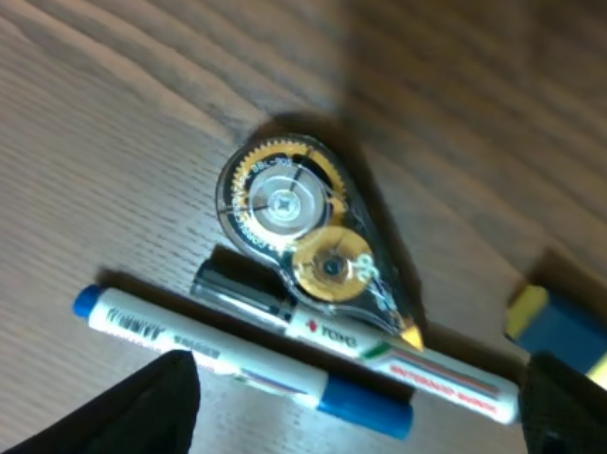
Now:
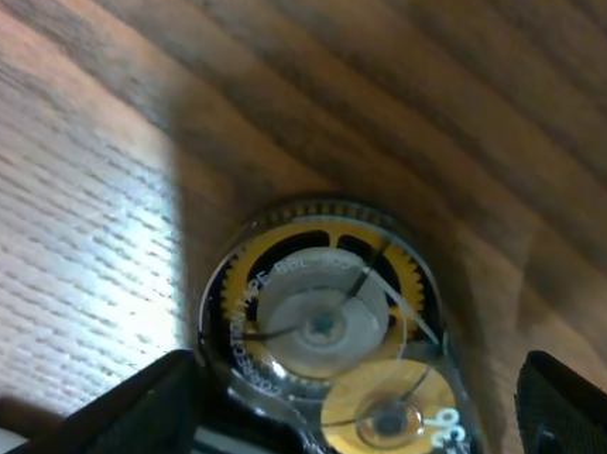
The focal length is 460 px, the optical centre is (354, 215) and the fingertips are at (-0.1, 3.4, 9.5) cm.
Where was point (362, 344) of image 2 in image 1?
[309, 216]
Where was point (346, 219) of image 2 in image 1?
[295, 143]
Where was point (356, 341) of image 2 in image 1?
[305, 214]
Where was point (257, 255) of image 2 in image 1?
[250, 167]
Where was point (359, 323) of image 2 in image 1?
[305, 203]
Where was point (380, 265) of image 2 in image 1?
[319, 173]
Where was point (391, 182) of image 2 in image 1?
[320, 123]
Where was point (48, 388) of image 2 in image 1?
[142, 266]
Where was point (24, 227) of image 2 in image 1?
[126, 167]
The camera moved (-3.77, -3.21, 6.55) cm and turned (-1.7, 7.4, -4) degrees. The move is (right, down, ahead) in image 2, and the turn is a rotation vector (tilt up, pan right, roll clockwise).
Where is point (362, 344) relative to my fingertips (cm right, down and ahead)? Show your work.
In image 1: (309, 216)
Lens distortion: small
Corrected for the turn = (309, 216) rotated by (1.7, -7.4, 4) degrees = (248, 197)
Shift in y = 197 - 344 = -147 px
Pixels from centre = 197 - 215 = -18 px
Depth = (focal length * move down - pixels from centre * move ahead) / shift = (460 * (-3.21) - (-18) * 6.55) / (-147) = (-1476.6 - (-117.9)) / (-147) = -1358.7 / (-147) = 9.2 cm
Right of the camera = (x - centre x) * depth / focal length = (362 - 354) * 9.2 / 460 = 0.2 cm
Down from the camera = (y - centre y) * depth / focal length = (344 - 215) * 9.2 / 460 = 2.6 cm
Offset = (right, down, depth) - fingertips = (0.2, 2.6, 9.2) - (-0.1, 3.4, 9.5) = (0.3, -0.8, -0.3) cm
Between the fingers? yes
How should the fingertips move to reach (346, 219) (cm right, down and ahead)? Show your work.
In image 1: (295, 143)
Lens distortion: small
Corrected for the turn = (295, 143) rotated by (1.7, -7.4, 4) degrees = (239, 121)
Shift in x = 239 - 346 = -107 px
Pixels from centre = 239 - 354 = -115 px
Depth = (focal length * move right - pixels from centre * move ahead) / shift = (460 * (-3.77) - (-115) * 6.55) / (-107) = (-1734.2 - (-753.25)) / (-107) = -980.95 / (-107) = 9.2 cm
Right of the camera = (x - centre x) * depth / focal length = (346 - 354) * 9.2 / 460 = -0.2 cm
Down from the camera = (y - centre y) * depth / focal length = (219 - 215) * 9.2 / 460 = 0.1 cm
Offset = (right, down, depth) - fingertips = (-0.2, 0.1, 9.2) - (-0.1, 3.4, 9.5) = (-0.1, -3.3, -0.3) cm
Between the fingers? no
